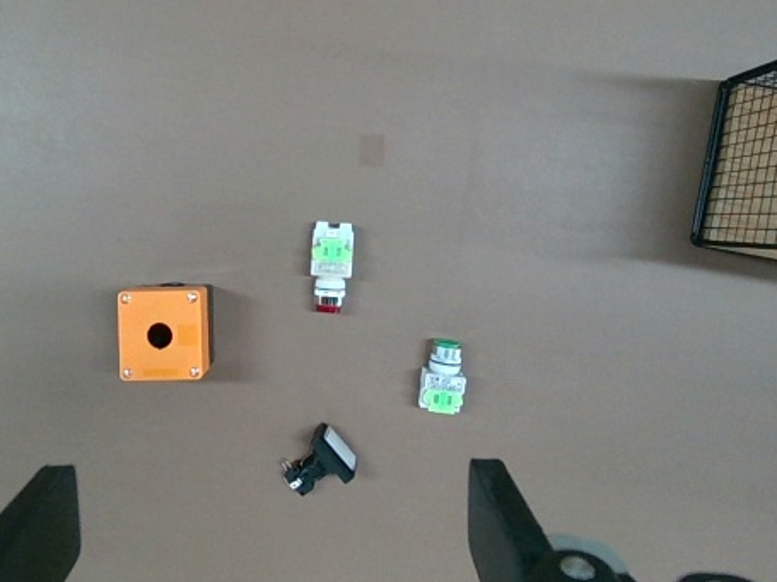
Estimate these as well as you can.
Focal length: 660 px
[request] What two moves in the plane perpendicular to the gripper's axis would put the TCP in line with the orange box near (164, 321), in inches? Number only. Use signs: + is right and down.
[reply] (-4.8, 2.1)
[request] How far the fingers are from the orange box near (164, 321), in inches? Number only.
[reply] 16.4
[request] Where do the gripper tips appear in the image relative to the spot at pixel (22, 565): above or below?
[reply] above
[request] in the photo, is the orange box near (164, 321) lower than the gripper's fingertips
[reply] no
